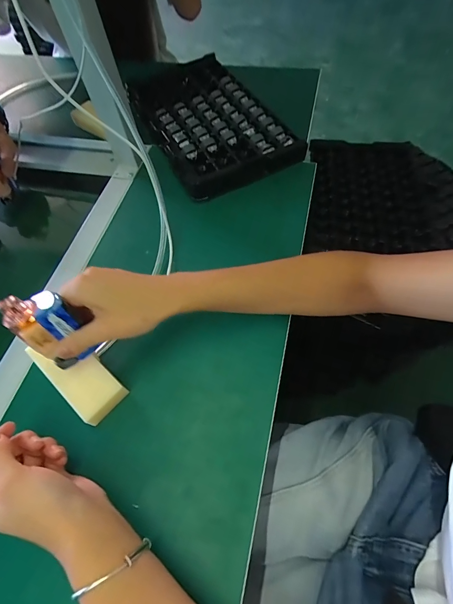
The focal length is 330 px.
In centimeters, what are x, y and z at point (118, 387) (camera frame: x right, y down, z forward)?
(-11.7, 9.3, 35.4)

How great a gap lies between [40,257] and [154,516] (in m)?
0.495

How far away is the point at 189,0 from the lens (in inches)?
28.97

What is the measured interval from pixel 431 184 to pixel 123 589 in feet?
2.619

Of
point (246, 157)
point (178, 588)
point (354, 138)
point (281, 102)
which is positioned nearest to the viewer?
point (178, 588)

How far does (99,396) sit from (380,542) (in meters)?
0.369

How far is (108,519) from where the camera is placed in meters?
0.271

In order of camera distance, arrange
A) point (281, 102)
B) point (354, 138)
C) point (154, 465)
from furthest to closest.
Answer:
point (354, 138) → point (281, 102) → point (154, 465)

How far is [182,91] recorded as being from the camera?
2.142ft

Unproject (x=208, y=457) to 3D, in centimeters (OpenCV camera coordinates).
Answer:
(-1.8, 16.1, 33.7)

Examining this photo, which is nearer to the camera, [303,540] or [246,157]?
[303,540]

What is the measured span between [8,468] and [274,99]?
3.370 feet

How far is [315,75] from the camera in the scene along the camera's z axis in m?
0.722

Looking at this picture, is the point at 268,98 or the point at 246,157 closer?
the point at 246,157

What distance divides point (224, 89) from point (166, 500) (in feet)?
2.249

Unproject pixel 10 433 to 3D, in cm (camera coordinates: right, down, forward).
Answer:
(-19.8, 12.0, 29.8)

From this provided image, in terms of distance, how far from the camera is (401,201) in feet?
1.879

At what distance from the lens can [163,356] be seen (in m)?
0.384

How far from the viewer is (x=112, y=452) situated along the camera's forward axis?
0.340 metres

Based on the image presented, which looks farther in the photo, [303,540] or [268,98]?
[268,98]

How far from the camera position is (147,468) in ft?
1.088

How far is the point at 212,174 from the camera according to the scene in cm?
50.6

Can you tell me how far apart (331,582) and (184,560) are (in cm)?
19.4
